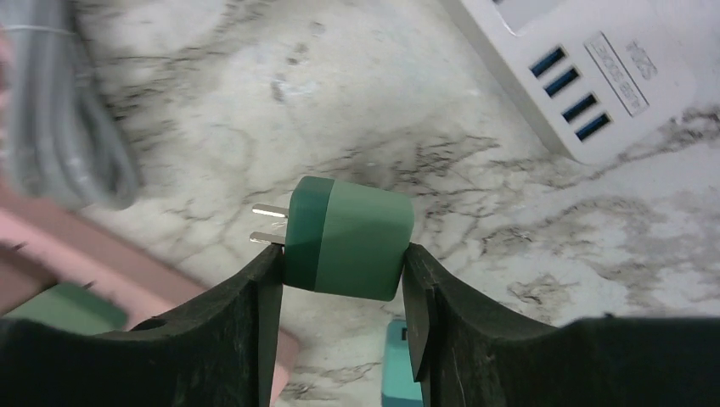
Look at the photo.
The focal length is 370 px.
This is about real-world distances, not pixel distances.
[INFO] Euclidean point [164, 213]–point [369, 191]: 14 cm
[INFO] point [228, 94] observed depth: 19 cm
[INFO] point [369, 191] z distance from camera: 14 cm
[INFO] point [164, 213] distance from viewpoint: 21 cm
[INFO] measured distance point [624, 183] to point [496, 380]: 16 cm
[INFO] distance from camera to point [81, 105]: 17 cm
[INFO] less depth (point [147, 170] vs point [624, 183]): point [624, 183]
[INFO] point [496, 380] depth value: 6 cm
